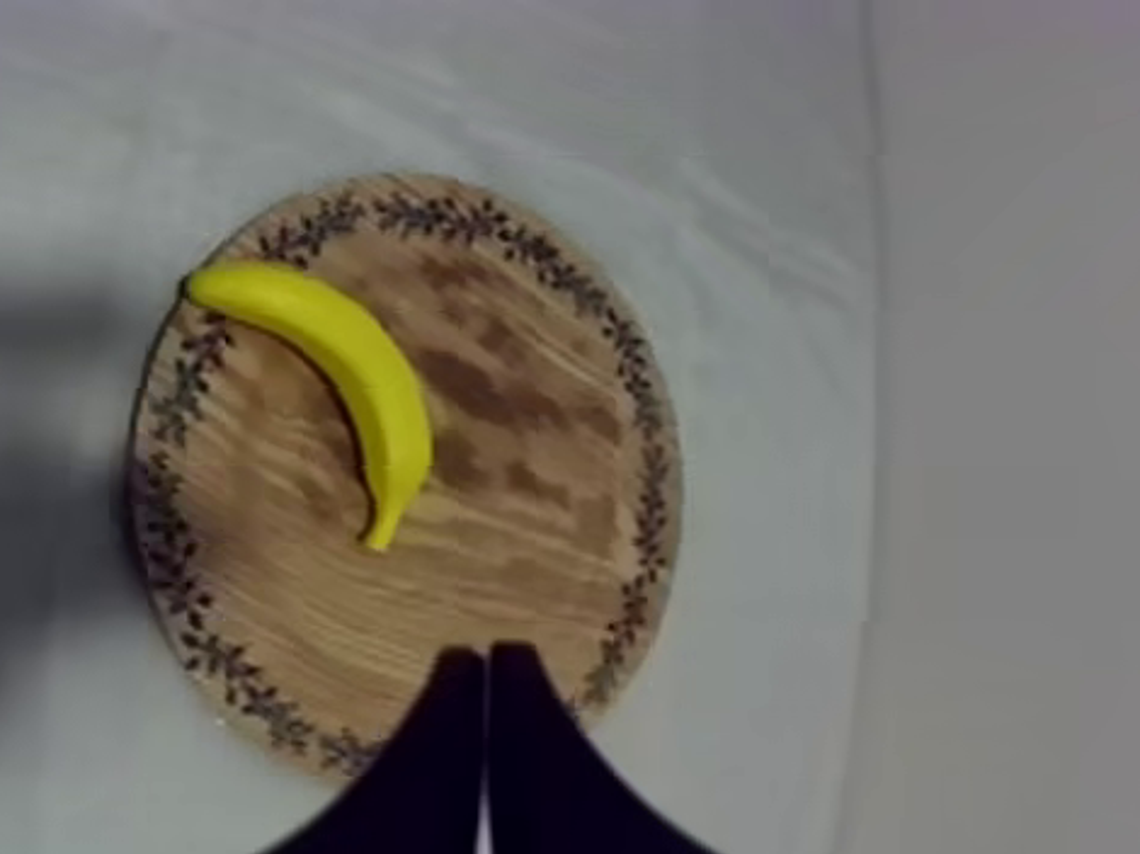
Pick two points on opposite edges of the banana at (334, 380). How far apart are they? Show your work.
Physical size ≈ 12.5 cm
Edge pixels: (250, 263), (415, 493)
Apparent size = √((415 - 250)² + (493 - 263)²) = 283 px
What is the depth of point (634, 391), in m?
0.52
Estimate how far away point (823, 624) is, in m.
0.62
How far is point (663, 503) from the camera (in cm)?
52.3
